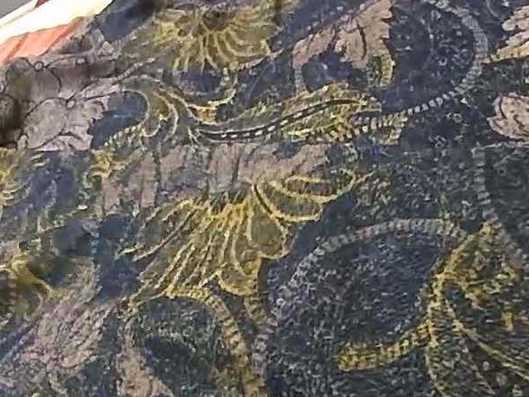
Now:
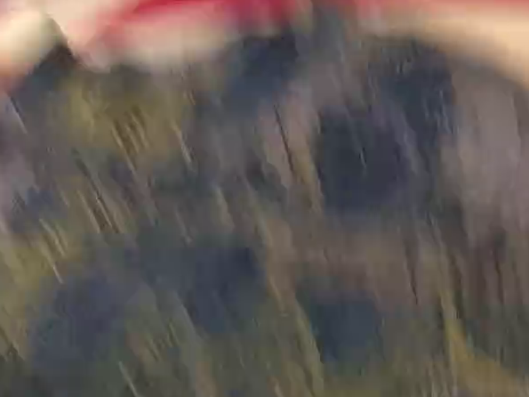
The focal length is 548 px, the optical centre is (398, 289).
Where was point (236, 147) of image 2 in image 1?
[318, 43]
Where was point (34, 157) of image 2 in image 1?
[122, 76]
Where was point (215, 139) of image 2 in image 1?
[298, 41]
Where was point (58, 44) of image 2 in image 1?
out of view
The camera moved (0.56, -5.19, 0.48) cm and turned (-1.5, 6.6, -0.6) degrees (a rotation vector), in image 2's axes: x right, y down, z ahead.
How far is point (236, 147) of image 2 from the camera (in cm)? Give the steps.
Same point in image 1: (318, 43)
Lens distortion: too large to triangulate
Estimated depth ≈ 19.3 cm
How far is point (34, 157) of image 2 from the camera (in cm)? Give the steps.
Same point in image 1: (122, 76)
Lens distortion: too large to triangulate
Estimated depth ≈ 20.7 cm
